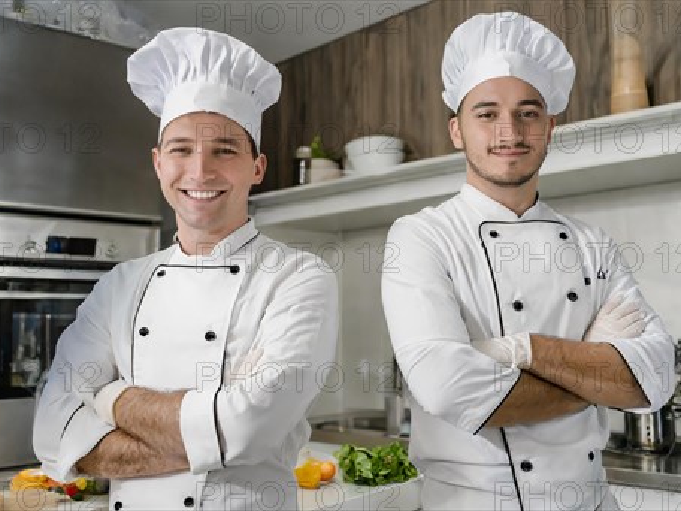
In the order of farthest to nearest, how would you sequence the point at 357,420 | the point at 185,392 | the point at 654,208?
the point at 357,420, the point at 654,208, the point at 185,392

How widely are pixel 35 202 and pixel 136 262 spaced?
1370 mm

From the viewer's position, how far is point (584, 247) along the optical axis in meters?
1.47

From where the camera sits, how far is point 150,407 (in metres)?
1.17

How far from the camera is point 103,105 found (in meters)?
2.82

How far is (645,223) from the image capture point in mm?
2541

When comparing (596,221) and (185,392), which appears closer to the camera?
(185,392)

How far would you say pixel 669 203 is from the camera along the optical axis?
2486 millimetres

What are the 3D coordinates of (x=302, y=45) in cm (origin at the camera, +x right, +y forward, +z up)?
(-18, 354, 99)

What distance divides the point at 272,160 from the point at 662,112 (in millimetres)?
2053

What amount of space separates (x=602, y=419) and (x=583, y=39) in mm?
1582

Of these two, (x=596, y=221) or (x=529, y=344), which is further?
(x=596, y=221)

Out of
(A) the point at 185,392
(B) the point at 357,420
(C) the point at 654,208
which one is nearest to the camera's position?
(A) the point at 185,392

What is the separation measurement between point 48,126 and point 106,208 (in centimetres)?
35

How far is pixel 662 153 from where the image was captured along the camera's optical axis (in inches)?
82.4

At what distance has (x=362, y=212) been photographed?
119 inches

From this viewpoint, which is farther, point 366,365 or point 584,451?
point 366,365

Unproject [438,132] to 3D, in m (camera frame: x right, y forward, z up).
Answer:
(0.39, 3.00, 0.49)

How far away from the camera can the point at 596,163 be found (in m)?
2.23

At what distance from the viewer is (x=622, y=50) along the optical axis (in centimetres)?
234

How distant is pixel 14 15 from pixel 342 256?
1710 mm

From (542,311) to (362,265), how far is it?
84.7 inches

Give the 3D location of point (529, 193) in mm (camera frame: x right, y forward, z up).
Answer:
(368, 1467, 121)
